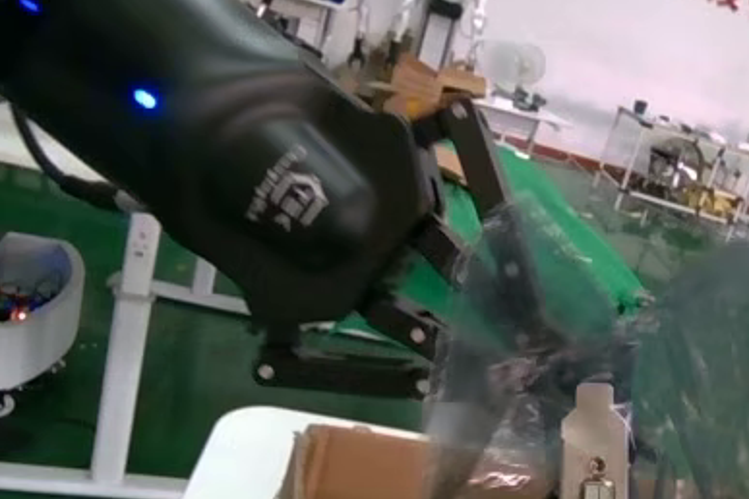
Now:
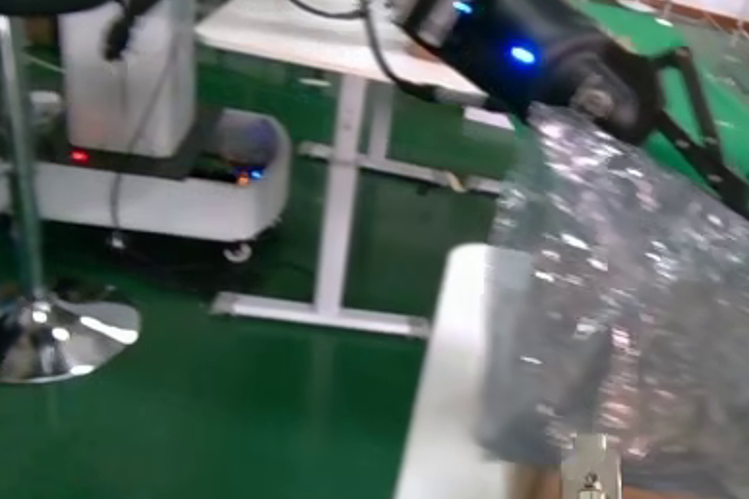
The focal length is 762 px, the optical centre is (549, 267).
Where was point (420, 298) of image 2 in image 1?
hidden
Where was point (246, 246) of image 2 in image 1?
[9, 398]
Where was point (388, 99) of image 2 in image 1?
hidden
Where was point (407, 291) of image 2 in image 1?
hidden
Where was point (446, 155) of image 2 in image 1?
hidden
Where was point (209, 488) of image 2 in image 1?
out of view
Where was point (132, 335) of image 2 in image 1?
out of view
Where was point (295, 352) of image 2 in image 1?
out of view
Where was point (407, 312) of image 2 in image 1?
hidden
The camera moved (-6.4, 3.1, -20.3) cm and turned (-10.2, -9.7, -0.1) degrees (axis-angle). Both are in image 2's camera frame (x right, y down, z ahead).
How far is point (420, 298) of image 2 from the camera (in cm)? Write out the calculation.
In image 1: hidden, so can't triangulate
Depth: about 212.1 cm
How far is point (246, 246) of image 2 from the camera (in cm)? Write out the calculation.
In image 1: (9, 398)
Lens distortion: too large to triangulate
Depth: about 202.3 cm
